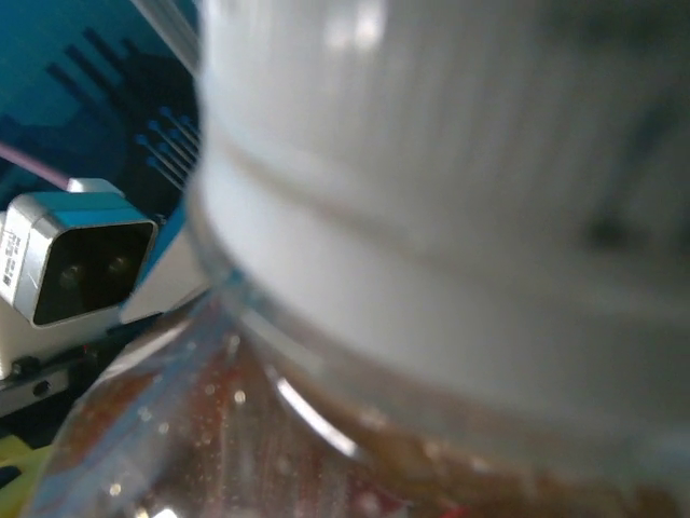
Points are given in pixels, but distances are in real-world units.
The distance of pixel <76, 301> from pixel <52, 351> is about 2.9 cm.
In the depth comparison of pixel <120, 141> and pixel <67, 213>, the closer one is pixel <67, 213>.
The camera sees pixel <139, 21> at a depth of 73.8 cm.
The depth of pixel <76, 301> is 16.3 cm.
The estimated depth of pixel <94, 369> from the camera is 18.3 cm.
